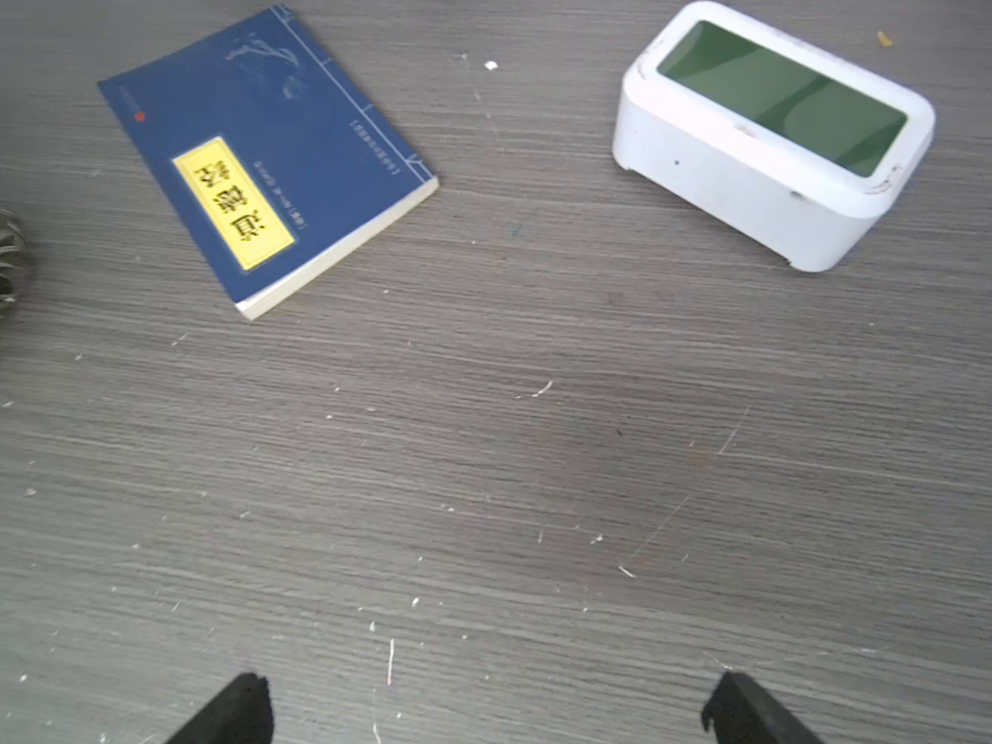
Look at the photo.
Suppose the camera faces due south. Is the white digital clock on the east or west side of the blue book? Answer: west
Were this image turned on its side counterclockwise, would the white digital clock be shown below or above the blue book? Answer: above
